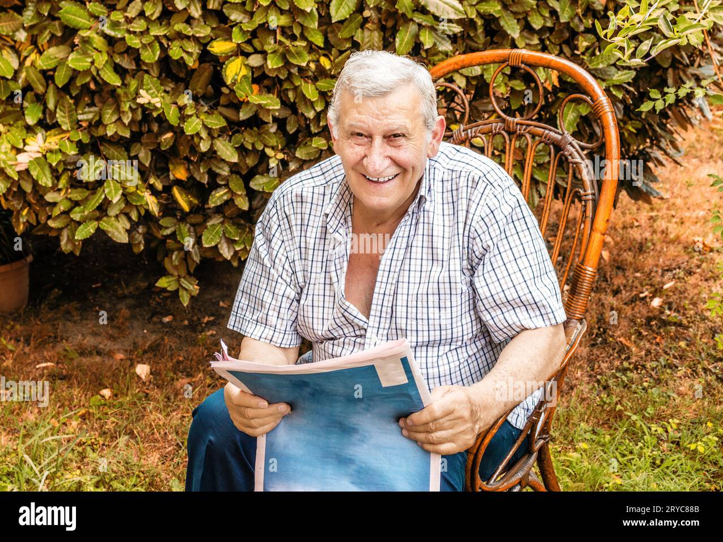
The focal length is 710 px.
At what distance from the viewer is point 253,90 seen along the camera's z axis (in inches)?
116

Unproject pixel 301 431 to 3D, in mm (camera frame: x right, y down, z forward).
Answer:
(-150, 402, 1782)

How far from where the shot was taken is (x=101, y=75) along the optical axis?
9.36 ft

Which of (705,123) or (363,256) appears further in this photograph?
(705,123)

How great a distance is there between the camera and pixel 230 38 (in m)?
2.88

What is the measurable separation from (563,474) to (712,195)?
8.88 ft

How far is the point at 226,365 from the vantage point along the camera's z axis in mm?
1545

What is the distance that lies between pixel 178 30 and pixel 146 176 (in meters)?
0.66

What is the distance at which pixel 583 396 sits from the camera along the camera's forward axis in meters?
3.12

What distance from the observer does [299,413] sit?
1764 millimetres

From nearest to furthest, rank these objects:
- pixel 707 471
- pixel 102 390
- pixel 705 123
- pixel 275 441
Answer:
pixel 275 441
pixel 707 471
pixel 102 390
pixel 705 123

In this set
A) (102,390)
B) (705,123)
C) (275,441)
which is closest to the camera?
(275,441)

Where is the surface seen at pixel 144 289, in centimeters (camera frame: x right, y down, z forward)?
(-121, 11, 396)

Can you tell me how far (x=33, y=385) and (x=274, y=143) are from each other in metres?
1.52

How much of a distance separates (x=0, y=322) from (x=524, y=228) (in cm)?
289

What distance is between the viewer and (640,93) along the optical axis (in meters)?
3.18

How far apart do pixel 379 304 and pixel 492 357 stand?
1.20ft

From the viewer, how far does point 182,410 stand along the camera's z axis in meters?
3.11

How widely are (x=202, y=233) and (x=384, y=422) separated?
5.91ft

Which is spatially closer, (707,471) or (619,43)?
(619,43)

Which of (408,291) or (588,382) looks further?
(588,382)

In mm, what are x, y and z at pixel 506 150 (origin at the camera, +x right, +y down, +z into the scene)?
(524, -435, 2570)
